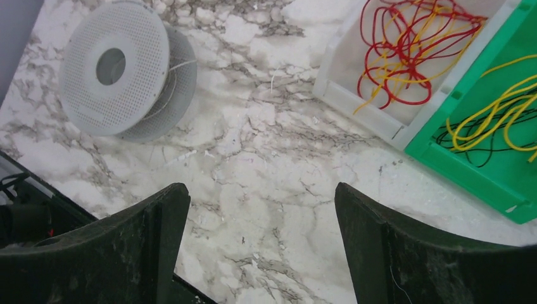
range to the pale grey plastic spool at (157, 123) - 42.6 cm
the green tray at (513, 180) left/right from fingers - Right 25.4 cm
L/R of the white bin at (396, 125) w.r.t. gripper - Right
fingers to the white bin forward along the gripper's pointing direction - 12.2 cm
the pale grey plastic spool at (157, 123) lateral position vs fingertips - Left 16.9 cm
